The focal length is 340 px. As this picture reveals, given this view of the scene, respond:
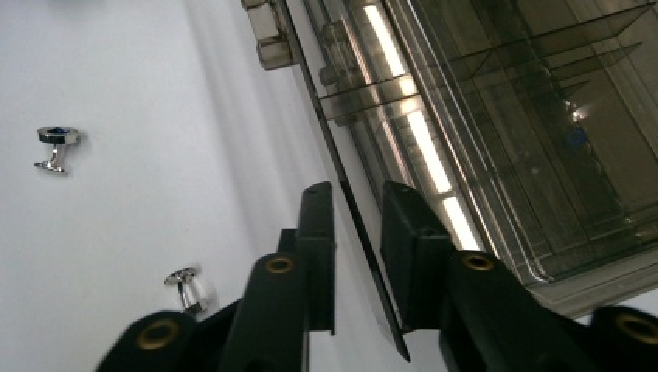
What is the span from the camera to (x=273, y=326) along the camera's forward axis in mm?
54

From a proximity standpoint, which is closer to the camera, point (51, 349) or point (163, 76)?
point (51, 349)

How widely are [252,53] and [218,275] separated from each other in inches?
5.41

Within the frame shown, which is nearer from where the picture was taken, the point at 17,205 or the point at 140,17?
the point at 17,205

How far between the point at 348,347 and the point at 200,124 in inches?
5.99

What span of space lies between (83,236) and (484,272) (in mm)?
207

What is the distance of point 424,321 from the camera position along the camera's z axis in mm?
77

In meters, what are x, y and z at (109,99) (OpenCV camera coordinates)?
(-0.134, -0.053, 0.205)

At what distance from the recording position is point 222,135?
201 millimetres

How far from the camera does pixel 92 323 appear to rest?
6.97 inches

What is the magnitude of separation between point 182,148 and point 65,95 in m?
0.082

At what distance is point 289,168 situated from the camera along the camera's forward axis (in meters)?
0.197

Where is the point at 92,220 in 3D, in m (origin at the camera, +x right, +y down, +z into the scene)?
(-0.133, 0.020, 0.189)

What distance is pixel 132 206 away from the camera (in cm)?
19.1

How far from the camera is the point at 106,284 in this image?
0.181 metres

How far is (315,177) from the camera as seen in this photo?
197 mm

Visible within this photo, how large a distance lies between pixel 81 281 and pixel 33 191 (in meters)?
0.061

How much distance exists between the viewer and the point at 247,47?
0.707 feet

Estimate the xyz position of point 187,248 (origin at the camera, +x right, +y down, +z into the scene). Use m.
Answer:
(-0.078, 0.035, 0.186)

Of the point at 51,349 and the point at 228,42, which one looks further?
the point at 228,42

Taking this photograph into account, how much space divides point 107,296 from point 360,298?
13.6cm
